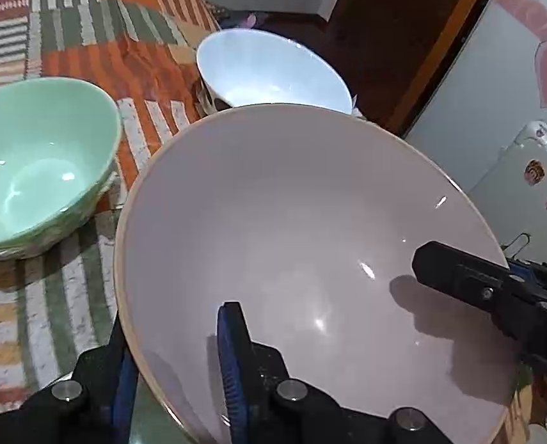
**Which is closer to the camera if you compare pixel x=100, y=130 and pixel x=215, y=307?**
Looking at pixel x=100, y=130 and pixel x=215, y=307, the camera sits closer to pixel x=215, y=307.

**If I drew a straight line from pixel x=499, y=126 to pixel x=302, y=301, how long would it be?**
In the real scene, pixel x=499, y=126 and pixel x=302, y=301 are separated by 1238 mm, point to point.

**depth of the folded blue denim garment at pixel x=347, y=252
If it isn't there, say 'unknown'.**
unknown

